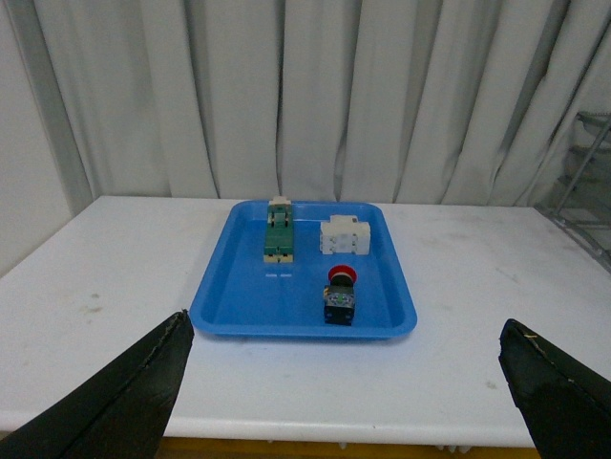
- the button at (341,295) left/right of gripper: Right.
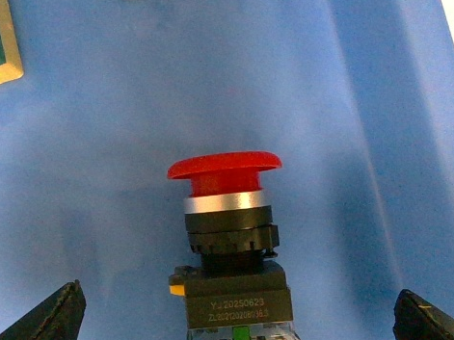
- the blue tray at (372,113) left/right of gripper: Right.
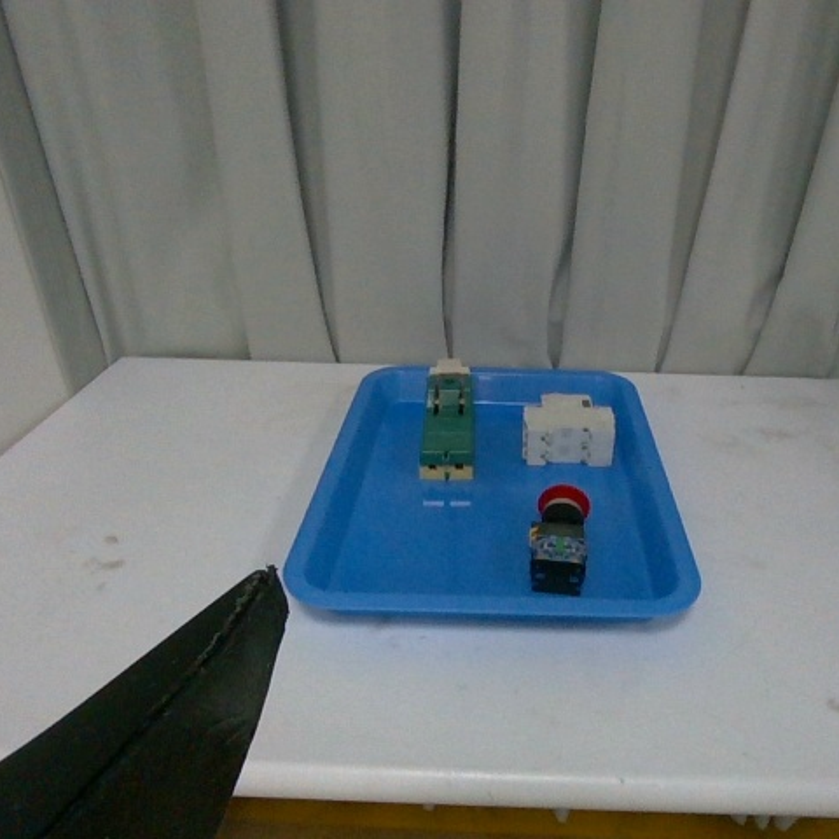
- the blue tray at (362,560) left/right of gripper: Left.
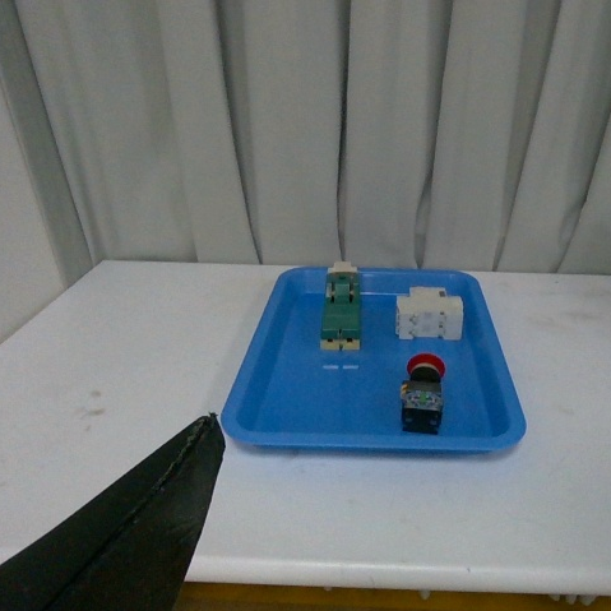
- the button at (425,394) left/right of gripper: Right.
